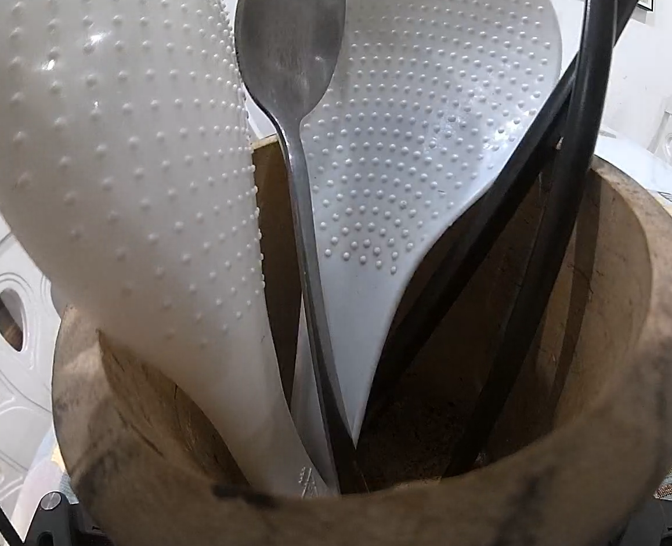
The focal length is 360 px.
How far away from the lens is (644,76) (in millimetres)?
624

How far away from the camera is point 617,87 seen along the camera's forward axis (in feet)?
2.23

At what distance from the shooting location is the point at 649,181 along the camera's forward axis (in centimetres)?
37.5

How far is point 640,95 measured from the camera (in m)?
0.66

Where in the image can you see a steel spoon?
[292,32]
